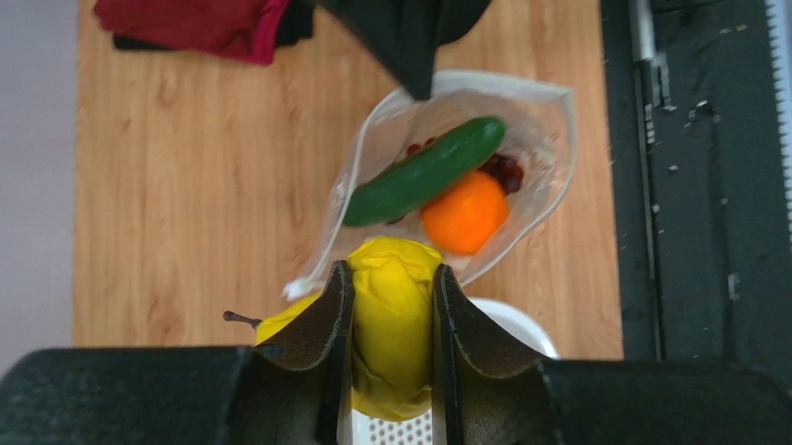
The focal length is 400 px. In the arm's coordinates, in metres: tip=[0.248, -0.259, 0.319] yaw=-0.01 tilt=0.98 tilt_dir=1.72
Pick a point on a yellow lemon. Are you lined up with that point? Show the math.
Yellow lemon: pixel (395, 306)
Where the gripper would land if it went straight down: (399, 277)
Error right in the image ≈ 0.006 m
Error up in the image ≈ -0.007 m
Image right, in the arm's axes = (cos(yaw), sin(yaw)) = (cos(-0.01), sin(-0.01)) = (1.000, -0.010)
Image up, in the arm's axes = (-sin(yaw), cos(yaw)) = (0.010, 1.000)
Move = error right · image right + error up · image up = 0.006 · (1.000, -0.010) + (-0.007) · (0.010, 1.000) = (0.006, -0.007) m
Goal = tip + move = (0.248, -0.259) + (0.006, -0.007) = (0.254, -0.266) m
Length of the move = √(0.006² + (-0.007)²) = 0.009 m
Lined up (within 0.02 m)? 0.009 < 0.02, so yes
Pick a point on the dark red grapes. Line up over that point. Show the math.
Dark red grapes: pixel (507, 170)
Where the gripper would land if it went straight down: (399, 277)
Error right in the image ≈ 0.045 m
Error up in the image ≈ 0.087 m
Image right, in the arm's axes = (cos(yaw), sin(yaw)) = (cos(-0.01), sin(-0.01)) = (1.000, -0.010)
Image up, in the arm's axes = (-sin(yaw), cos(yaw)) = (0.010, 1.000)
Move = error right · image right + error up · image up = 0.045 · (1.000, -0.010) + 0.087 · (0.010, 1.000) = (0.046, 0.087) m
Goal = tip + move = (0.248, -0.259) + (0.046, 0.087) = (0.294, -0.172) m
Length of the move = √(0.046² + 0.087²) = 0.098 m
Lined up to begin with (within 0.02 m)? 0.098 ≥ 0.02, so no
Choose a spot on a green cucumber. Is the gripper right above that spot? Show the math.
Green cucumber: pixel (422, 171)
Where the gripper would land if it went straight down: (399, 277)
Error right in the image ≈ -0.020 m, ignoring height (the point only appears right of the landing spot because of the viewpoint)
Error up in the image ≈ 0.074 m
Image right, in the arm's axes = (cos(yaw), sin(yaw)) = (cos(-0.01), sin(-0.01)) = (1.000, -0.010)
Image up, in the arm's axes = (-sin(yaw), cos(yaw)) = (0.010, 1.000)
Move = error right · image right + error up · image up = -0.020 · (1.000, -0.010) + 0.074 · (0.010, 1.000) = (-0.019, 0.074) m
Goal = tip + move = (0.248, -0.259) + (-0.019, 0.074) = (0.229, -0.185) m
Length of the move = √((-0.019)² + 0.074²) = 0.076 m
Lined up (within 0.02 m)? 0.076 ≥ 0.02, so no
